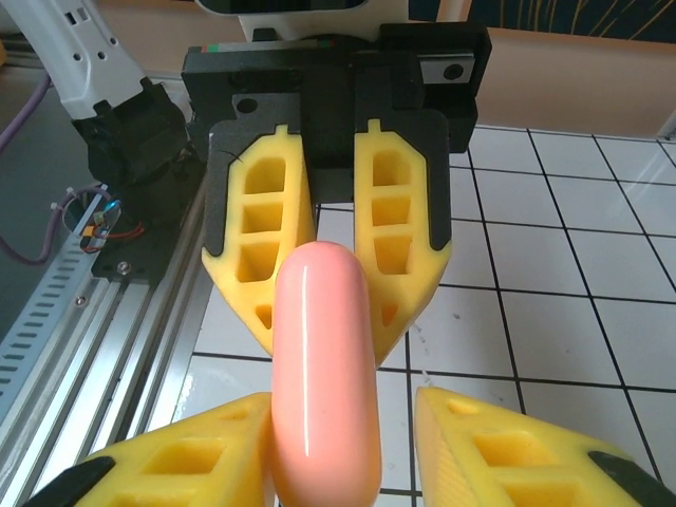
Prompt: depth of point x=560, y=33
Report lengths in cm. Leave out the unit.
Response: 59.8

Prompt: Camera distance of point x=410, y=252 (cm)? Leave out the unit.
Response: 11.2

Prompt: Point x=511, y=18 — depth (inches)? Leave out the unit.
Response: 23.1

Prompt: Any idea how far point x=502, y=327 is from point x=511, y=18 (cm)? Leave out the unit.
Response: 45.3

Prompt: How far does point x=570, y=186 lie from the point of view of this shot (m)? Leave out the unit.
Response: 0.556

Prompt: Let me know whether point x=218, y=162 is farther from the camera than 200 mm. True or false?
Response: False

